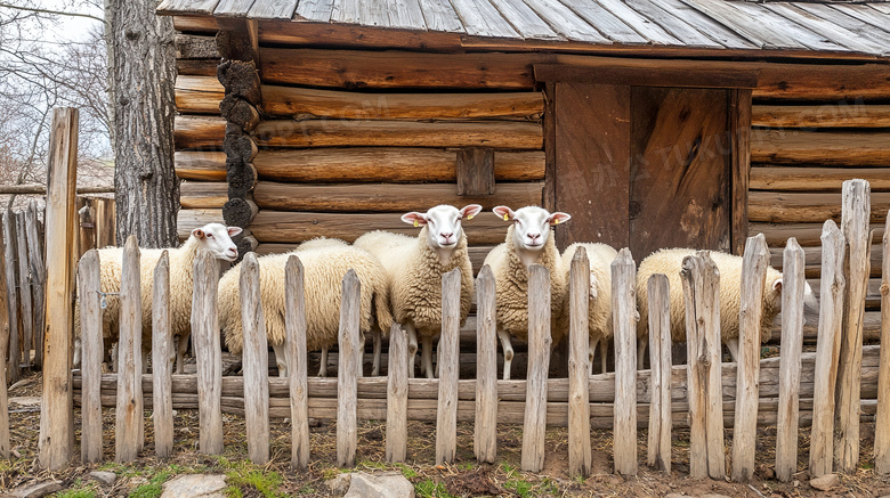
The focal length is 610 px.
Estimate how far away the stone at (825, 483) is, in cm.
342.6
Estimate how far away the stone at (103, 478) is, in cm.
338.2
